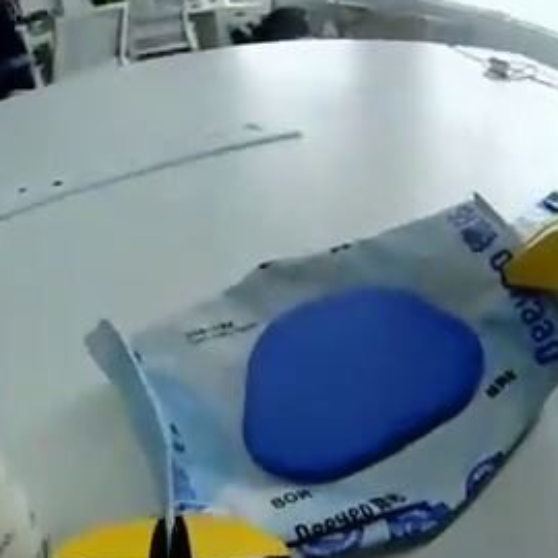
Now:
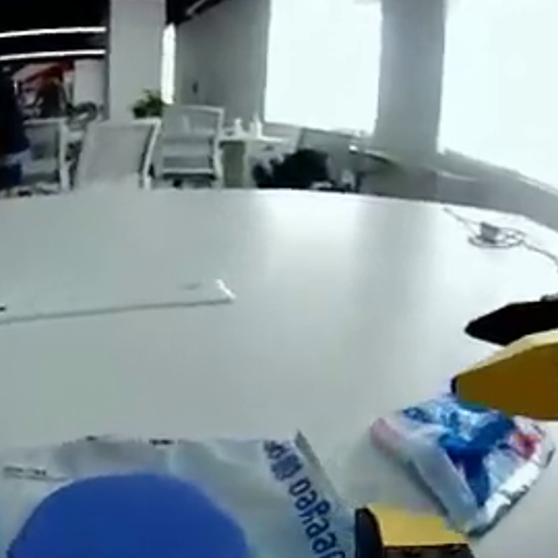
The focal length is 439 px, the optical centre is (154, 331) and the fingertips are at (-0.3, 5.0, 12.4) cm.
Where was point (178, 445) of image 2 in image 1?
[360, 247]
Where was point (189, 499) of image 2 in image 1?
[398, 303]
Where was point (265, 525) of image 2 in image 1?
[483, 311]
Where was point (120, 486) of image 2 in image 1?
[321, 312]
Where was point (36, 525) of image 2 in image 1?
[257, 386]
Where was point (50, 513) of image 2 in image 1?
[264, 367]
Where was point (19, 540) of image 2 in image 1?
[248, 411]
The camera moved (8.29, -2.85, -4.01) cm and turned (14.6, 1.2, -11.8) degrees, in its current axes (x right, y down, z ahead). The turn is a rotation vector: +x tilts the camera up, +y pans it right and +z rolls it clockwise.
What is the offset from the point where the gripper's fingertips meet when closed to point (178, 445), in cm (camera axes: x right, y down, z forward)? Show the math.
Match in image 1: (360, 247)
Lens distortion: too large to triangulate
Depth by eye ≈ 24.0 cm
Right of the camera ≈ 1.4 cm
Down from the camera ≈ 6.4 cm
From the fingertips = (right, down, depth) - fingertips = (1.4, 6.4, 24.0) - (-0.3, 5.0, 12.4) = (1.7, 1.4, 11.6) cm
Would the fingertips close on that exact spot? no
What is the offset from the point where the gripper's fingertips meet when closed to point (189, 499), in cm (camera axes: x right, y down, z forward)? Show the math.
Match in image 1: (398, 303)
Lens distortion: too large to triangulate
Depth by eye ≈ 20.8 cm
Right of the camera ≈ 1.8 cm
Down from the camera ≈ 8.4 cm
From the fingertips = (right, down, depth) - fingertips = (1.8, 8.4, 20.8) - (-0.3, 5.0, 12.4) = (2.1, 3.4, 8.4) cm
Would the fingertips close on that exact spot? no
